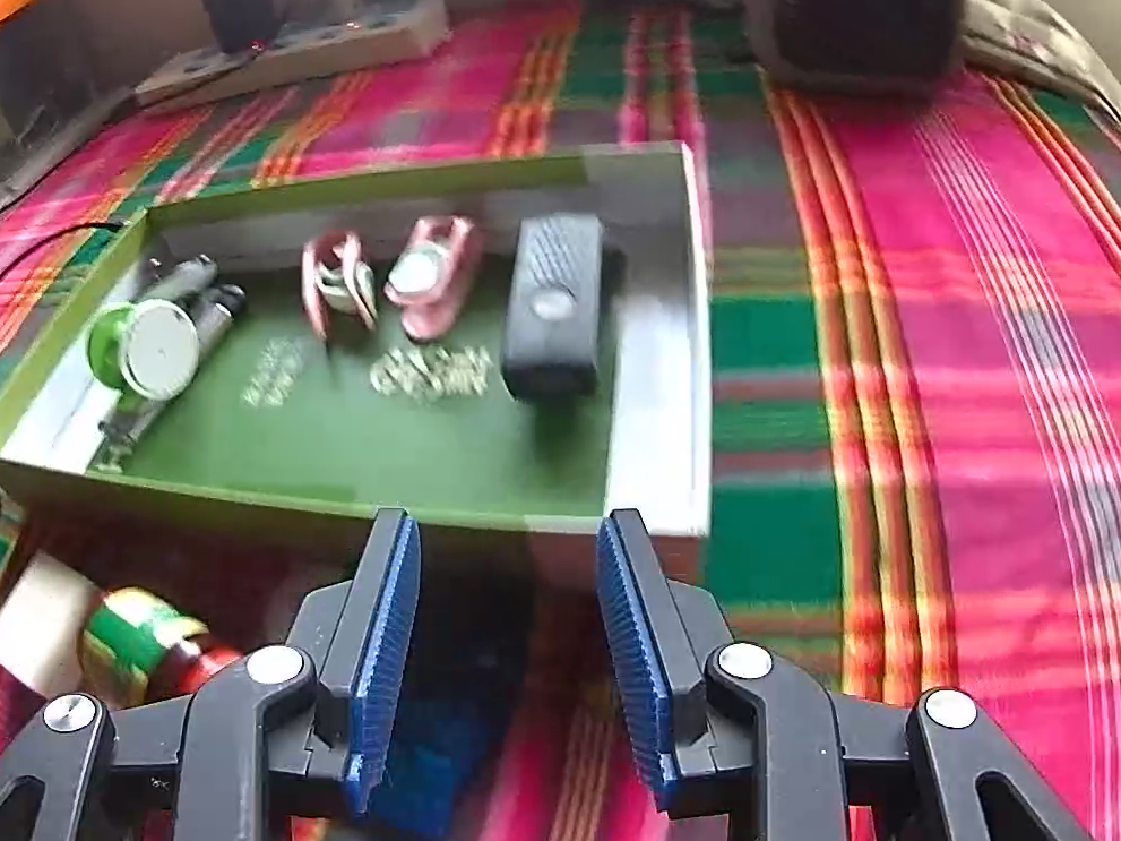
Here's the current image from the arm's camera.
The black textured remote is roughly 1.1 in across.
